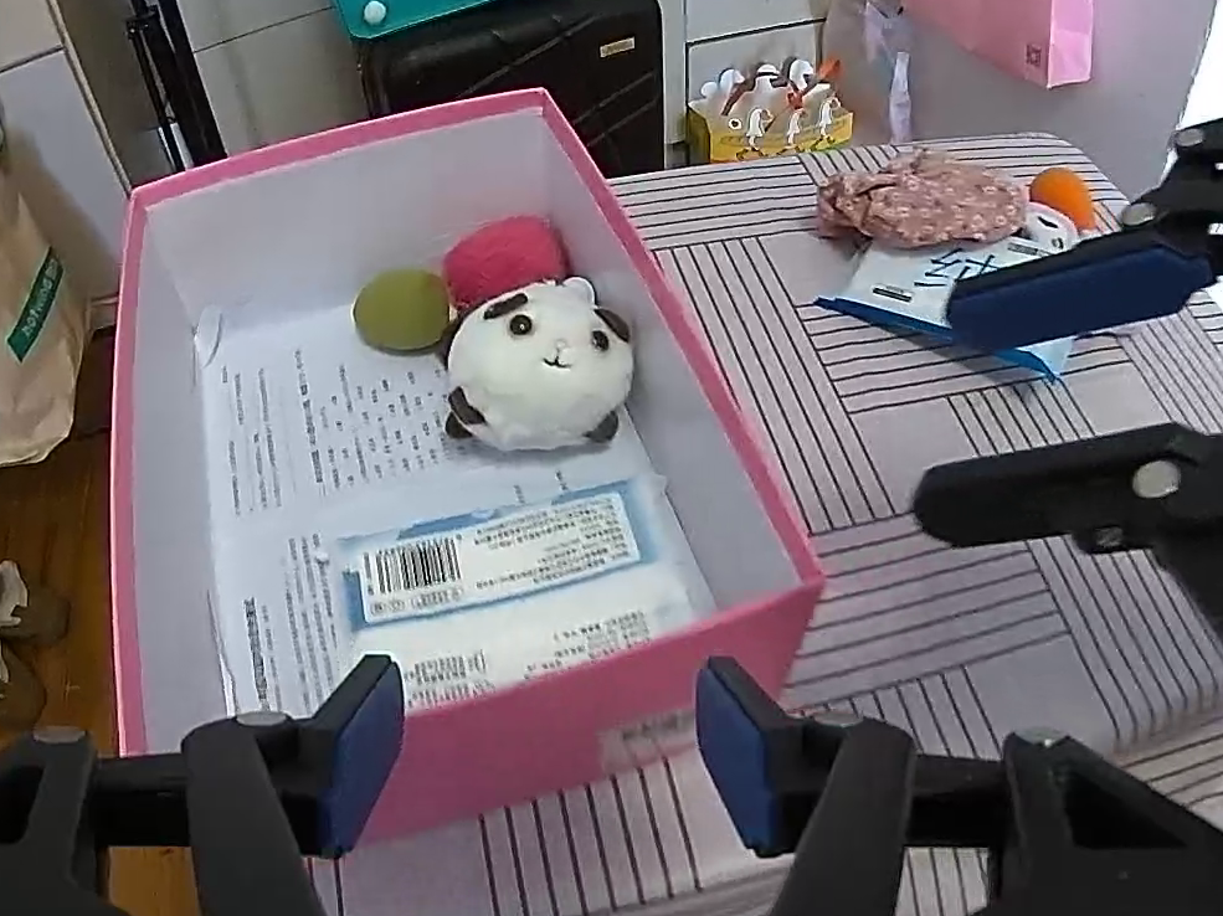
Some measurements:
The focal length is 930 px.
Operator: I'd like to know the width of the white round plush located at (545,365). Measure in cm.
Robot: About 7.2 cm, judging by the image.
Operator: For the log: distance between the black suitcase located at (580,40) and the white round plush located at (545,365) in cm?
Robot: Around 77.0 cm.
Operator: Range to the white round plush located at (545,365) in cm?
Robot: Around 35.8 cm.
